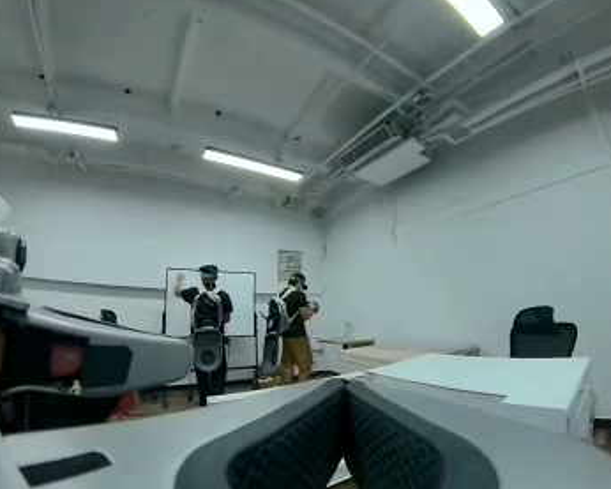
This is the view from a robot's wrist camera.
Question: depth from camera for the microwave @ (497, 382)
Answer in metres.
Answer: 0.36

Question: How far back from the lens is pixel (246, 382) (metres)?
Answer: 3.74

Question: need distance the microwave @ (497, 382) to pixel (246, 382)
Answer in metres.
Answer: 4.03

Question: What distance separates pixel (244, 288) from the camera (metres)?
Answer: 3.77

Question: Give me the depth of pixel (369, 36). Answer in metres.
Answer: 2.09

